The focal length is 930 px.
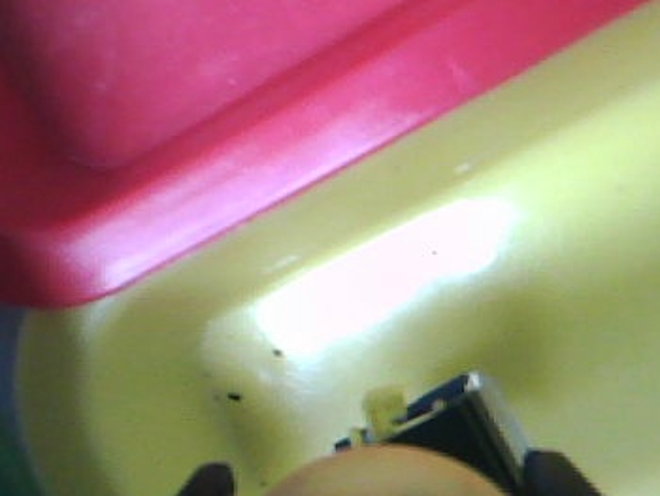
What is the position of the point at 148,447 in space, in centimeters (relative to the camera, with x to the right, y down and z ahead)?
(-3.3, 3.6, 17.0)

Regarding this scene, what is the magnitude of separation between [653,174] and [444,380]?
0.182 ft

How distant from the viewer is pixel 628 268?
172mm

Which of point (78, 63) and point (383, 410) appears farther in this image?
point (78, 63)

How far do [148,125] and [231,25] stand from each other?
0.084 feet

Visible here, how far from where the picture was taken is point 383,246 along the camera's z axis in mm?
181

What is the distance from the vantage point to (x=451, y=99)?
14.6 cm

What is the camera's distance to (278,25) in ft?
0.589

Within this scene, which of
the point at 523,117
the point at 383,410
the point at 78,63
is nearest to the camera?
the point at 383,410

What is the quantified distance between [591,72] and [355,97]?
0.148 ft

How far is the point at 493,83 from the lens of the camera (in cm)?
14.4

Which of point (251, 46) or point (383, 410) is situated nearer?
point (383, 410)

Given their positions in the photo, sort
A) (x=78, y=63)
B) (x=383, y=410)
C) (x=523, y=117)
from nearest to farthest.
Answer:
(x=383, y=410), (x=523, y=117), (x=78, y=63)

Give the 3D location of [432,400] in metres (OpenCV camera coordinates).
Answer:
(0.016, 0.023, 0.140)

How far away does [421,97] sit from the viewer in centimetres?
14.7

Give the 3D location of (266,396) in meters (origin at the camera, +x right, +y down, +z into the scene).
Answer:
(-0.013, 0.030, 0.189)

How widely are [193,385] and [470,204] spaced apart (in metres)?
0.066

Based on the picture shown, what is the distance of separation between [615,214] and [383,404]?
62 millimetres

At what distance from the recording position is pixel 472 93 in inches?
5.71

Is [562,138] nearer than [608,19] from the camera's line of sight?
No

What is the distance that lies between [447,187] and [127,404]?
0.072 m

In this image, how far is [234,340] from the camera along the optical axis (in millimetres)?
188

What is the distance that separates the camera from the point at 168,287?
6.75 inches
